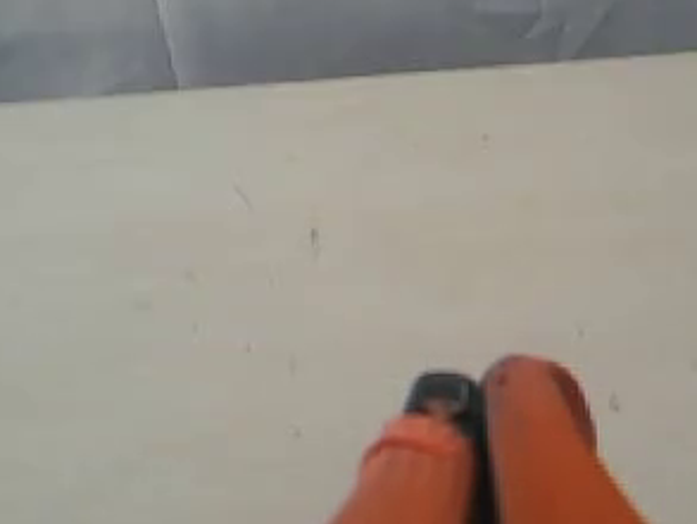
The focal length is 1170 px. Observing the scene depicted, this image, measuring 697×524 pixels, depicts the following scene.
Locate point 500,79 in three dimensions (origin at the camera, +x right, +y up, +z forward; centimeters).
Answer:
(8.4, 10.1, 64.4)

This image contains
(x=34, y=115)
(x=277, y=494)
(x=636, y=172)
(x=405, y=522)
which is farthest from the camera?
(x=34, y=115)

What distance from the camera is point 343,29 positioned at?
0.762 meters

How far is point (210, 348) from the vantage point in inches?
18.95

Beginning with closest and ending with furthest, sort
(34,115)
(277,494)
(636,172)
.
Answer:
1. (277,494)
2. (636,172)
3. (34,115)

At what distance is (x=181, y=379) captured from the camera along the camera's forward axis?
0.469 metres

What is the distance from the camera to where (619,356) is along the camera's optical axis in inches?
17.23

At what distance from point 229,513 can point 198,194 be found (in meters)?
0.214

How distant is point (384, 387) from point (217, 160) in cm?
20.9

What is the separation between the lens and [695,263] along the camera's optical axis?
0.478m

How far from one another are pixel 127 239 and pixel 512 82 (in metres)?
0.225

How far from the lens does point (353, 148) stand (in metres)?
0.601

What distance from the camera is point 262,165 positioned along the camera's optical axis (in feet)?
1.968

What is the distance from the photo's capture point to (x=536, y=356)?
1.463ft

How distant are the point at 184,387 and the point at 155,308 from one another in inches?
2.24

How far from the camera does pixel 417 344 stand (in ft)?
1.520

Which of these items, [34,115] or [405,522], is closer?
[405,522]

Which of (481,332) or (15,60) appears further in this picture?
(15,60)

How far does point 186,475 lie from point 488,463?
0.339 meters

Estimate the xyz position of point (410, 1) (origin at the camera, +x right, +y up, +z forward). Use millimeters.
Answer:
(39, 168, 747)

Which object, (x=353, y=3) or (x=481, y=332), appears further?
(x=353, y=3)

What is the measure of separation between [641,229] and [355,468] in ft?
0.572

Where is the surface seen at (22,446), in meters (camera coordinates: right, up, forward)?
(-0.116, -0.065, 0.453)
